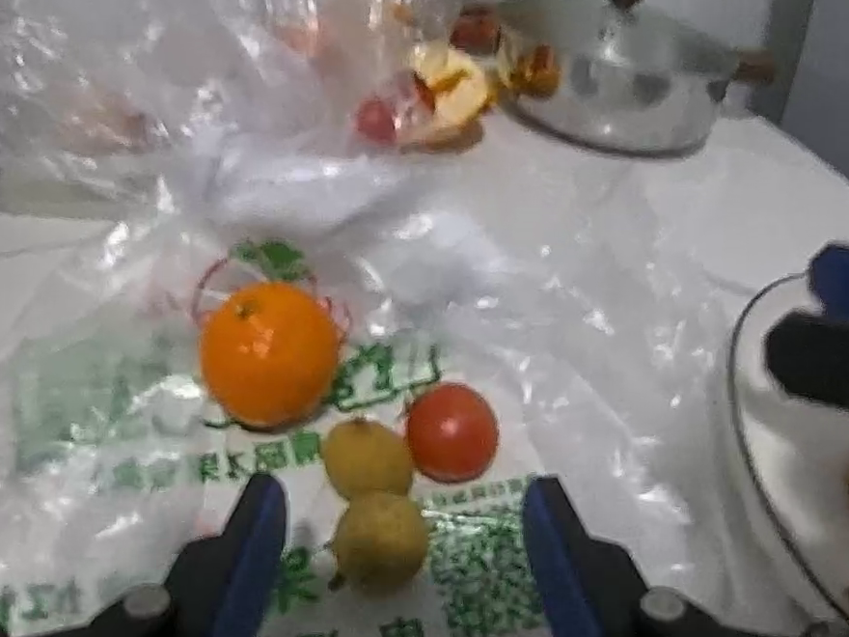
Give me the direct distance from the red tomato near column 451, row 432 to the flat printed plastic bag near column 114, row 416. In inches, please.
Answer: about 4.5 inches
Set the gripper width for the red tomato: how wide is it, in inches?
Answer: about 1.1 inches
